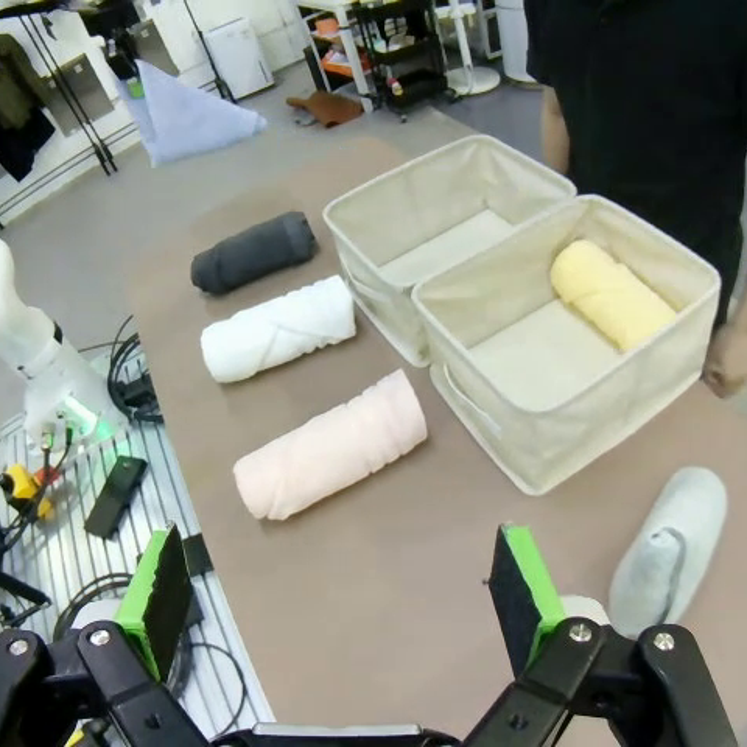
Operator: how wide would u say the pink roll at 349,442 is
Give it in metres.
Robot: Something like 0.081 m.
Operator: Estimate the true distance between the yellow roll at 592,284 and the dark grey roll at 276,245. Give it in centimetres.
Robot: Just about 48.2 cm.
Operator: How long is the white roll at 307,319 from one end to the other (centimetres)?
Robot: Looks like 20.9 cm.
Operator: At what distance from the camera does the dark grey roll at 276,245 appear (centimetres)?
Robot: 87.4 cm, roughly.
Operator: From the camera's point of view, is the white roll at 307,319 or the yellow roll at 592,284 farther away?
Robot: My answer is the white roll.
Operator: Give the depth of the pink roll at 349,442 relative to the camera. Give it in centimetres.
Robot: I'd say 59.0 cm.
